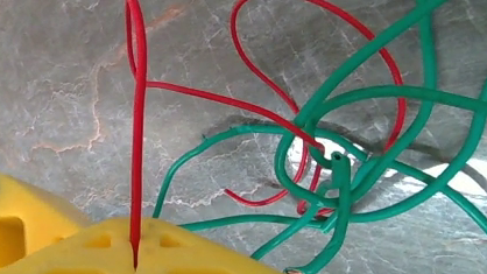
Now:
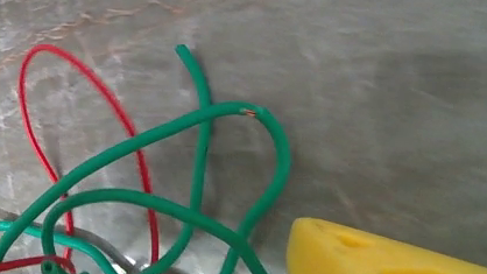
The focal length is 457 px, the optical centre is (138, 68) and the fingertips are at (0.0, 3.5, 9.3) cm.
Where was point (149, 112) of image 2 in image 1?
[351, 7]
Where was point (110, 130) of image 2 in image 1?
[315, 29]
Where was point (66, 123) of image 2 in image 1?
[270, 32]
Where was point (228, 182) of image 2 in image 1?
[445, 52]
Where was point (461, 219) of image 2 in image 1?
out of view
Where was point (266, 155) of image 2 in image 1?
[484, 19]
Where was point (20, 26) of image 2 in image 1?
out of view
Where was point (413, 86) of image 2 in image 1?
out of view
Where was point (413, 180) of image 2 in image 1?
out of view
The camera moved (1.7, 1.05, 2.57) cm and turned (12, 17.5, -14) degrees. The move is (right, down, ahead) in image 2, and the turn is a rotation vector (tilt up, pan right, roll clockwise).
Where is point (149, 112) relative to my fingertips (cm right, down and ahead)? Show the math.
In image 1: (351, 7)
Lens distortion: small
Without the rotation = (351, 7) rotated by (-12, -17.5, 14) degrees = (196, 137)
Shift in x = 196 - 149 = 47 px
Pixels from centre = 196 - 138 = 58 px
Depth = (focal length * move right - pixels from centre * move ahead) / shift = (457 * 1.7 - 58 * 2.57) / 47 = (776.9 - 149.06) / 47 = 627.84 / 47 = 13.4 cm
Right of the camera = (x - centre x) * depth / focal length = (149 - 138) * 13.4 / 457 = 0.3 cm
Down from the camera = (y - centre y) * depth / focal length = (112 - 68) * 13.4 / 457 = 1.3 cm
From the fingertips = (right, down, depth) - fingertips = (0.3, 1.3, 13.4) - (0.0, 3.5, 9.3) = (0.3, -2.2, 4.1) cm
If I closed now, would that point be between the fingertips? no
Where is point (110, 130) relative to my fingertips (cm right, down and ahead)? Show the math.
In image 1: (315, 29)
Lens distortion: small
Without the rotation = (315, 29) rotated by (-12, -17.5, 14) degrees = (162, 150)
Shift in x = 162 - 110 = 52 px
Pixels from centre = 162 - 138 = 24 px
Depth = (focal length * move right - pixels from centre * move ahead) / shift = (457 * 1.7 - 24 * 2.57) / 52 = (776.9 - 61.68) / 52 = 715.22 / 52 = 13.8 cm
Right of the camera = (x - centre x) * depth / focal length = (110 - 138) * 13.8 / 457 = -0.8 cm
Down from the camera = (y - centre y) * depth / focal length = (130 - 68) * 13.8 / 457 = 1.9 cm
From the fingertips = (right, down, depth) - fingertips = (-0.8, 1.9, 13.8) - (0.0, 3.5, 9.3) = (-0.8, -1.6, 4.5) cm
If I closed now, would that point be between the fingertips? no
